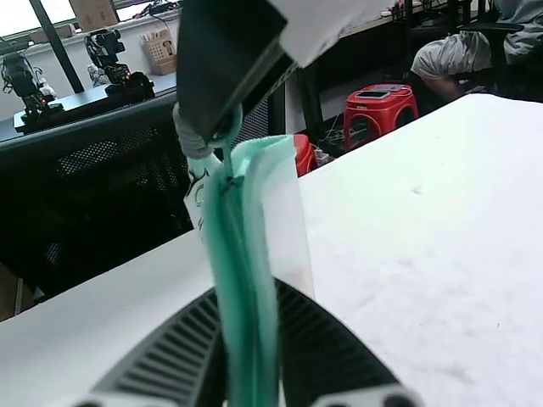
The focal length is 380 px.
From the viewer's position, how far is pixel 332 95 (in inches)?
80.72

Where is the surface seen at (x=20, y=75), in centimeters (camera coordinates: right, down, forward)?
(-62.1, -31.9, 94.5)

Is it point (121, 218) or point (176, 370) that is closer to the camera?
point (176, 370)

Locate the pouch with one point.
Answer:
[254,199]

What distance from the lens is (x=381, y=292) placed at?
1.184ft

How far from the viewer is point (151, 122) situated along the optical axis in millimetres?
461

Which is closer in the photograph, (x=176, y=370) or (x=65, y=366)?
(x=176, y=370)

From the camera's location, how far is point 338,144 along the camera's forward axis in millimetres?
1788

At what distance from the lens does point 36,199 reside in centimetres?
46.8

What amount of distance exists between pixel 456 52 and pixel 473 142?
3.431 ft

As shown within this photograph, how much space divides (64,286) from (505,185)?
2.007 ft

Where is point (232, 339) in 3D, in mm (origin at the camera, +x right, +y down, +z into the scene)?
(-12, 38, 109)

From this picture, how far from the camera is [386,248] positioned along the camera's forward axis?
0.407 m

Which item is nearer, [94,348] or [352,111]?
[94,348]

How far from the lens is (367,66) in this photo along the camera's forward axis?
2.041 m

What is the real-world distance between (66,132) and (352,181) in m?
0.358

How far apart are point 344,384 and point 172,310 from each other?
0.359m

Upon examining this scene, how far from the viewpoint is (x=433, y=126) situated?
0.602m
